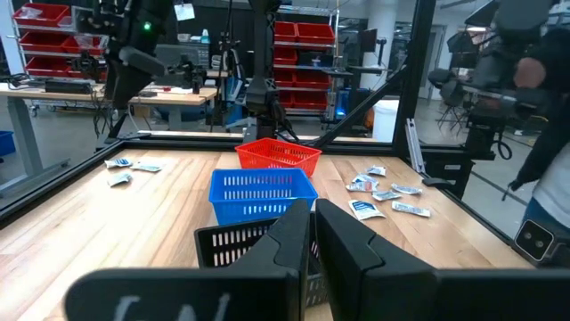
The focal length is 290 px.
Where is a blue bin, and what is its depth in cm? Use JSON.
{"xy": [6, 141], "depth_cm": 216.6}
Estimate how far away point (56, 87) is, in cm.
165.5
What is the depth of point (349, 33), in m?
3.131
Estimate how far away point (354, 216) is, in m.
0.474
